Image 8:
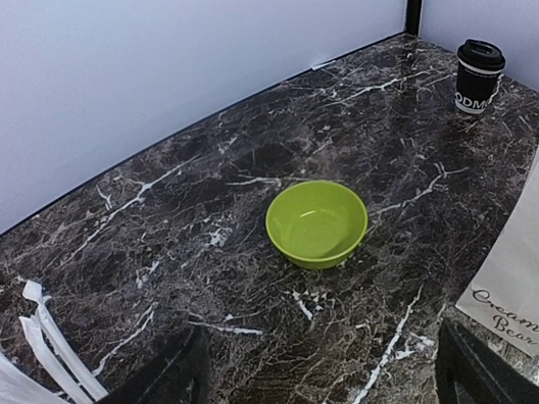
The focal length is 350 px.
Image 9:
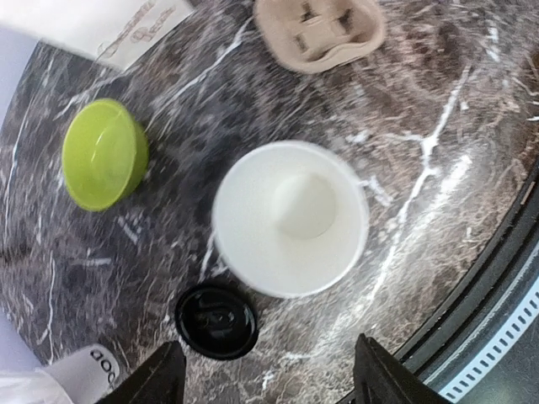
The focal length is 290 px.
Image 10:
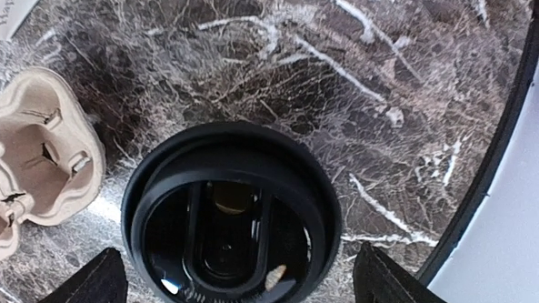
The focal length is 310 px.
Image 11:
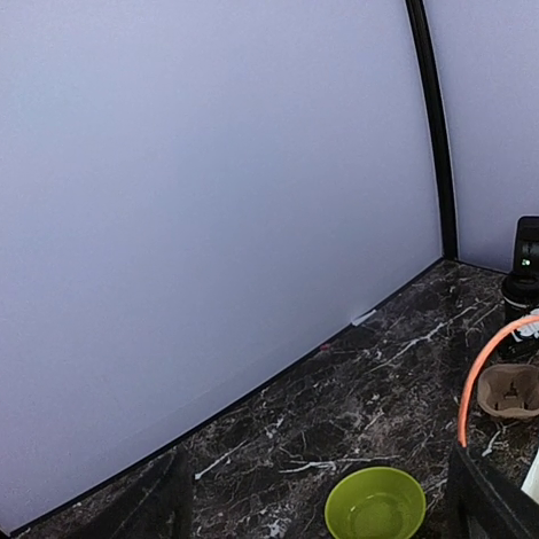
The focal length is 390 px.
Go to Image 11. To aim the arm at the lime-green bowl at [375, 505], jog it eight centimetres to the right and thirty-four centimetres down.
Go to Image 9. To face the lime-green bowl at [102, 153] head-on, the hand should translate nineteen centimetres to the left and two centimetres up.
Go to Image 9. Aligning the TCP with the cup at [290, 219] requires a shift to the right.
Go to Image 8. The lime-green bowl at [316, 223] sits thirty-three centimetres from the gripper's fingertips.
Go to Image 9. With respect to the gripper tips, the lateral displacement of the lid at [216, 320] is five centimetres to the left.
